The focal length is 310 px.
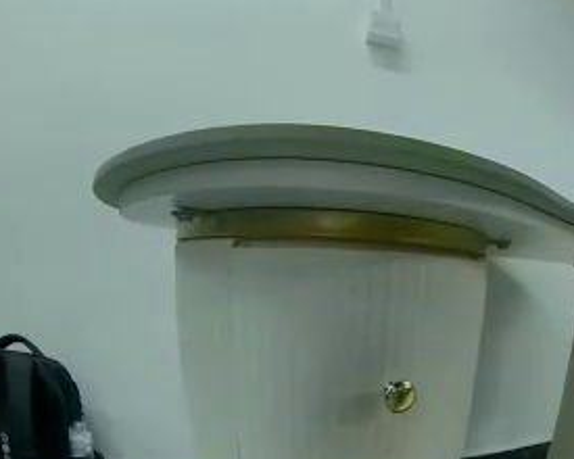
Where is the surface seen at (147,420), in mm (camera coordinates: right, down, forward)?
(-391, 467, 727)

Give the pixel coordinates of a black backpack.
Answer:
[11, 437]

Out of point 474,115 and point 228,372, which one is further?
point 474,115

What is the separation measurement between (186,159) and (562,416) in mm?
889

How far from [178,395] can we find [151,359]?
0.11 metres

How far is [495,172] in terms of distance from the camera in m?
0.16

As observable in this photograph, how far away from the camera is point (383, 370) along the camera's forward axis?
0.21 meters

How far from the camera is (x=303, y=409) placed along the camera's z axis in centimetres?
21.8

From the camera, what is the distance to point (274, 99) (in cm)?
80.1

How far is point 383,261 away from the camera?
0.737 ft

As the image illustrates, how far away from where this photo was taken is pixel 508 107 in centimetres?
78.5

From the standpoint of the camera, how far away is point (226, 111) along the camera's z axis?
80.2 centimetres

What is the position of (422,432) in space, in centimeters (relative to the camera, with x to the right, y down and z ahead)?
(11.3, 17.6, 21.8)

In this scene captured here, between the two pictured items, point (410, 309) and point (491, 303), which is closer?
point (410, 309)

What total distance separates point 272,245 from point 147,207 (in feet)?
0.34

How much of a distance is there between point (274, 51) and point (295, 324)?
0.79 m

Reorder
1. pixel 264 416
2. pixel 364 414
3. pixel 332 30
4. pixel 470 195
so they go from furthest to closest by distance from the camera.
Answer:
pixel 332 30, pixel 264 416, pixel 364 414, pixel 470 195

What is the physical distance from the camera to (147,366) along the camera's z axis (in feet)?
2.44
